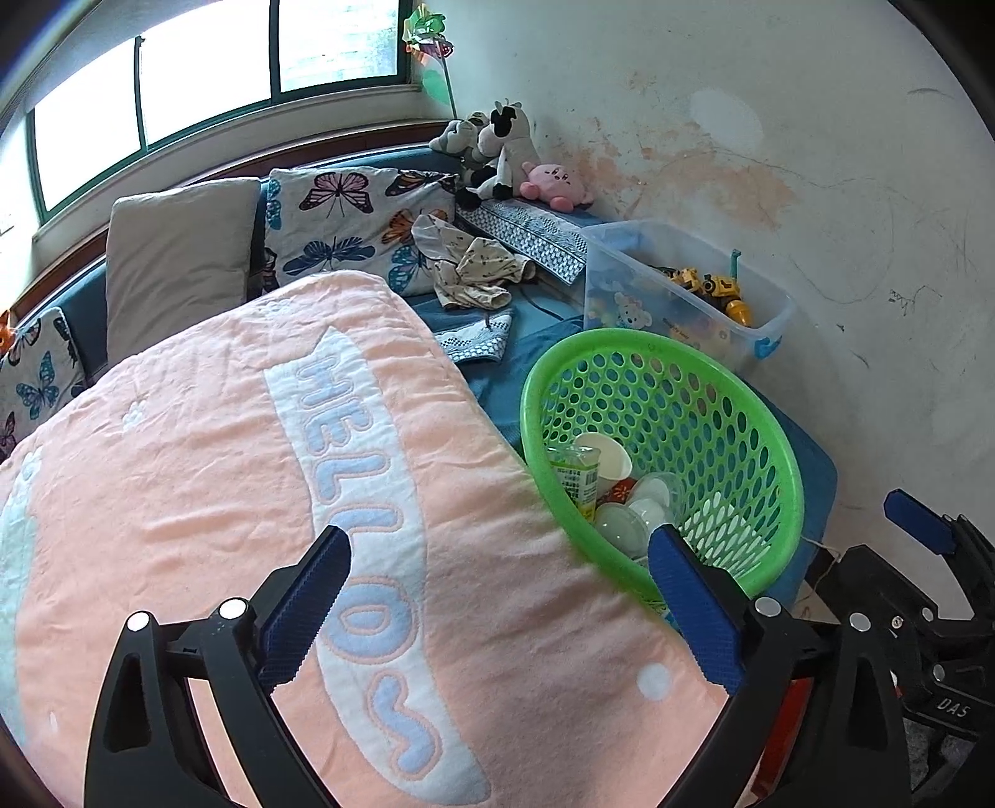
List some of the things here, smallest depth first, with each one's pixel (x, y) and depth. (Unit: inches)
green plastic basket: [673, 408]; 15.4 in
white plastic cup: [615, 465]; 16.2 in
clear plastic storage bin: [624, 289]; 27.5 in
butterfly print pillow: [328, 219]; 34.2 in
pink plush toy: [551, 184]; 36.3 in
cow plush toy: [507, 141]; 36.7 in
beige patterned cloth: [467, 270]; 37.2 in

